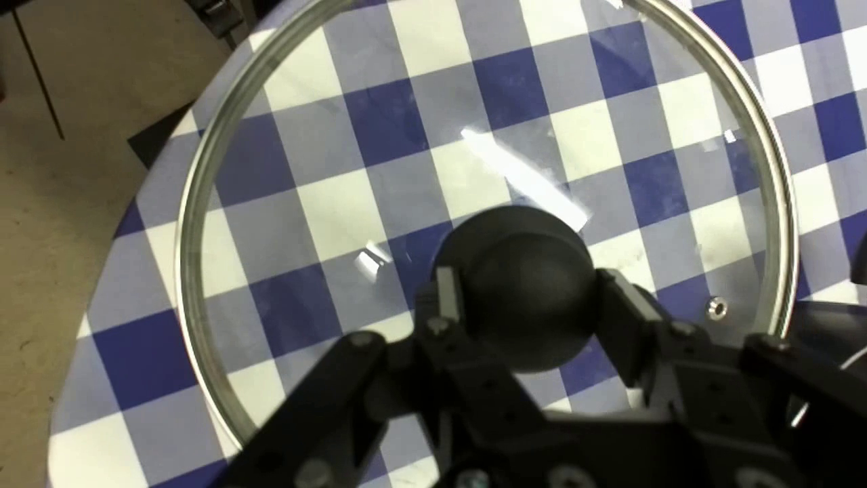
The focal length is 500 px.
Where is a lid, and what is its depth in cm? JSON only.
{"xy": [416, 112], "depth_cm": 29.3}
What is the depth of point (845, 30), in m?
0.364
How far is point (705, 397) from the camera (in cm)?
9.4
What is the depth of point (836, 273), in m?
0.372
